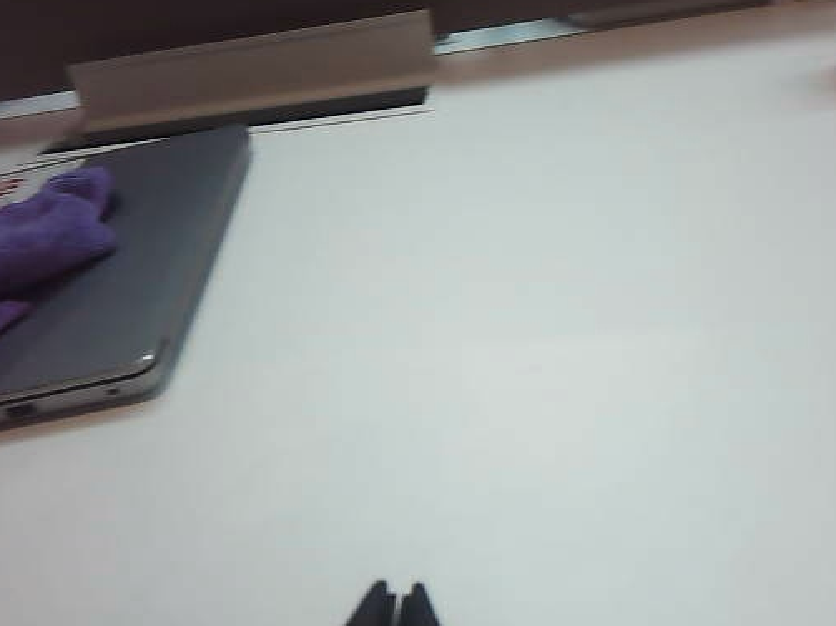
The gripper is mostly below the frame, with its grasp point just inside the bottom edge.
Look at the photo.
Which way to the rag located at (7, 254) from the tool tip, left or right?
left

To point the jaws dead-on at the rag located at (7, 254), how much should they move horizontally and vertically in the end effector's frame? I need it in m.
left by 0.249; down by 0.103

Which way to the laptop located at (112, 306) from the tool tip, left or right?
left

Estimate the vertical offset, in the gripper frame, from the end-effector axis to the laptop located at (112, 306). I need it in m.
down by 0.121

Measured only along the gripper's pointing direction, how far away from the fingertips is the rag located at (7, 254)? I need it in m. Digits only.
0.302

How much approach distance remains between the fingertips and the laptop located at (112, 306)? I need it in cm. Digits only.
27.9

